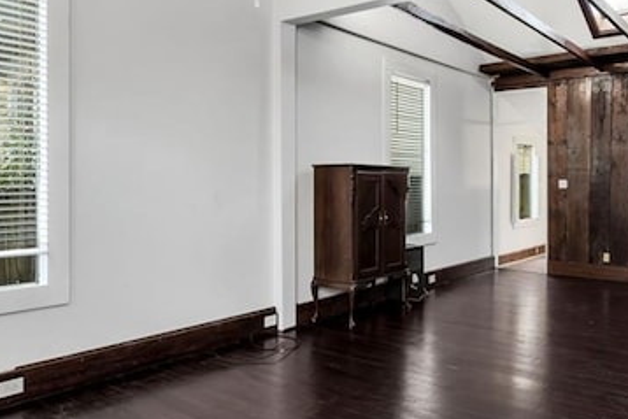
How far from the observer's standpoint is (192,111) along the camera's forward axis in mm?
4319

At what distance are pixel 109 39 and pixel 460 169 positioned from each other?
16.2ft

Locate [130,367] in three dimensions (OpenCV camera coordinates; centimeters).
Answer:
(-122, 106, 409)

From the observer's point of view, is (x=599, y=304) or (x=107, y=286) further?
(x=599, y=304)

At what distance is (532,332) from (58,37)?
14.1 feet

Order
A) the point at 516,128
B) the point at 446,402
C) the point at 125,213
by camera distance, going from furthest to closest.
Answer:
the point at 516,128, the point at 125,213, the point at 446,402

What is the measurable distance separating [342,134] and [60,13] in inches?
111

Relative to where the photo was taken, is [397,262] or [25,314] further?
[397,262]

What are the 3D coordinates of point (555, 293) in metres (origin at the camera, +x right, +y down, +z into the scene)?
(2.85, 0.99, 6.34)

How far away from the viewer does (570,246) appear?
737 centimetres

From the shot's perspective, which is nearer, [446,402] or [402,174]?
[446,402]

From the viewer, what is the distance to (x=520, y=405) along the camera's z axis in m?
3.29

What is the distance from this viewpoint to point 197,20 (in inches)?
169

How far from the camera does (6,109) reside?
11.4 feet

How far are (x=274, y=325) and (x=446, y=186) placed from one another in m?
3.24

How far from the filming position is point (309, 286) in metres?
5.31

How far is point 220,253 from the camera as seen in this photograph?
4.59 m

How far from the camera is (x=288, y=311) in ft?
16.7

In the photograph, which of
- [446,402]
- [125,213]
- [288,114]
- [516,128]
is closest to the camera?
[446,402]

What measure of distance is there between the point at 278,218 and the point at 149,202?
3.88 feet

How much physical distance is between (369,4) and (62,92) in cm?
222

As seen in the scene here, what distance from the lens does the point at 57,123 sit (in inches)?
143

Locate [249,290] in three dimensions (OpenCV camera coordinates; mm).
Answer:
(-510, 657, 4828)
